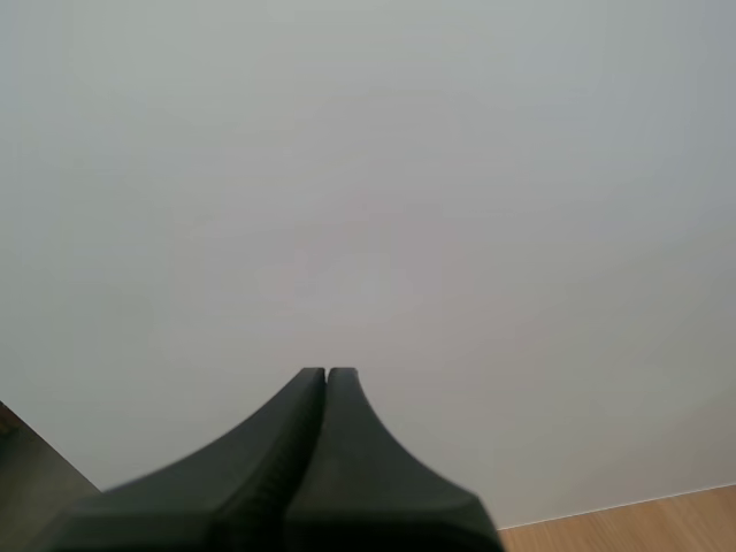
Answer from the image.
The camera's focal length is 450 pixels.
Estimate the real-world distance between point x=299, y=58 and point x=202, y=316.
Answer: Close to 7.2 in.
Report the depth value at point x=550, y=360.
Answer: The depth is 14.4 in.
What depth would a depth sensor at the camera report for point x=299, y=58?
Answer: I'd say 9.1 in.
